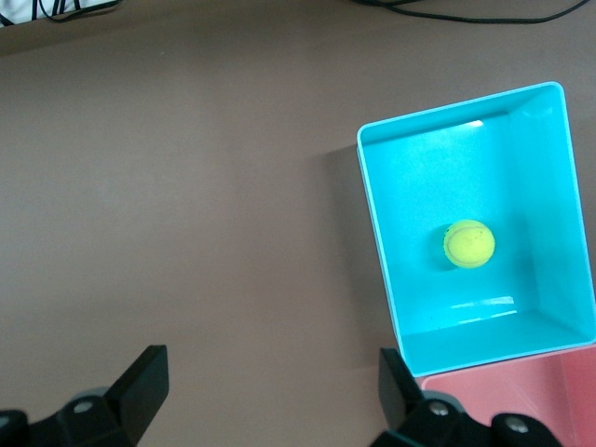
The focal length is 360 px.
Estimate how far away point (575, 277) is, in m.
0.448
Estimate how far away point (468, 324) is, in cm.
53.4
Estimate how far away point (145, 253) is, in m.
0.551
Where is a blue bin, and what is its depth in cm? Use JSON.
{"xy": [489, 158], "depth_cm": 51.7}
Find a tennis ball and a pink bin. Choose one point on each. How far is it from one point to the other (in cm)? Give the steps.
Tennis ball: at (468, 241), depth ≈ 46.8 cm
Pink bin: at (551, 388), depth ≈ 53.8 cm
Difference across the image ≈ 27.6 cm
Depth difference = 53.8 - 46.8 = 7.0 cm
Distance = sqrt(difference across the image^2 + depth difference^2) = sqrt(27.6^2 + 7.0^2) = 28.5 cm
